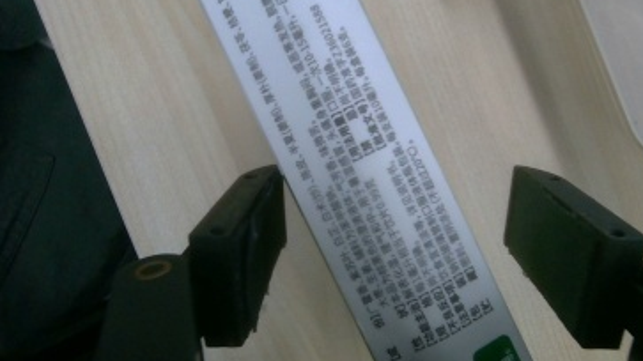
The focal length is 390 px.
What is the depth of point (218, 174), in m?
0.16
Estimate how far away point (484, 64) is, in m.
0.17
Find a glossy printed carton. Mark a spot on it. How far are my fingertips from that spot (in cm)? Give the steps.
Where the fingertips would meet: pixel (391, 186), depth ≈ 11.2 cm
Glossy printed carton: pixel (358, 156), depth ≈ 7.2 cm
Ahead = object depth − fingertip depth = 7.2 − 11.2 = -4.0 cm
Right of the fingertips ≈ -0.9 cm
Down from the fingertips ≈ -0.8 cm
Straight-line distance = √(ahead² + right² + down²) = √((-4.0)² + (-0.9)² + (-0.8)²) = 4.2 cm
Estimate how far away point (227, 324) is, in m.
0.07
